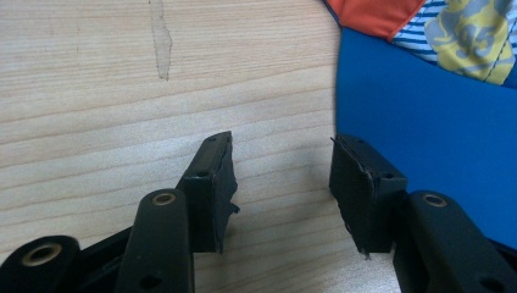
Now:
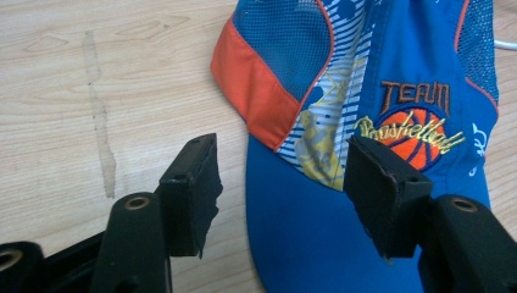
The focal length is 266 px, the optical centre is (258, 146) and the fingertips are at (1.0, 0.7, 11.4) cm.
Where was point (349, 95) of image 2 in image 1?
out of view
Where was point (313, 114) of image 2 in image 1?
out of view
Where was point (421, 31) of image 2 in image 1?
out of view
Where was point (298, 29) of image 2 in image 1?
out of view
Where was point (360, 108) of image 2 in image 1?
out of view
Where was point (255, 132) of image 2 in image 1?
[356, 23]
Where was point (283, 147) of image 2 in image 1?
[405, 30]
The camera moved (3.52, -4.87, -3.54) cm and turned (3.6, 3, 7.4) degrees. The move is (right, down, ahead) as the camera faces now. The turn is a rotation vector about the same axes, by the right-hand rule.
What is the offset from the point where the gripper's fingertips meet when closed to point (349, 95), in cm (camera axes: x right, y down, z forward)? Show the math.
Same point in image 1: out of view, so can't triangulate
Depth ≈ 12.5 cm
Right of the camera = (x - centre x) × depth / focal length = (349 - 258) × 12.5 / 266 = 4.3 cm
Down from the camera = (y - centre y) × depth / focal length = (95 - 146) × 12.5 / 266 = -2.4 cm
Offset = (right, down, depth) - fingertips = (4.3, -2.4, 12.5) - (1.0, 0.7, 11.4) = (3.3, -3.1, 1.1) cm
Is that point where the fingertips would close? no
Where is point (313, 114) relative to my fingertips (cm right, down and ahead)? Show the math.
Same point in image 1: out of view, so can't triangulate
Depth ≈ 14.0 cm
Right of the camera = (x - centre x) × depth / focal length = (313 - 258) × 14.0 / 266 = 2.9 cm
Down from the camera = (y - centre y) × depth / focal length = (114 - 146) × 14.0 / 266 = -1.7 cm
Offset = (right, down, depth) - fingertips = (2.9, -1.7, 14.0) - (1.0, 0.7, 11.4) = (1.9, -2.4, 2.6) cm
Is that point where the fingertips would close? no
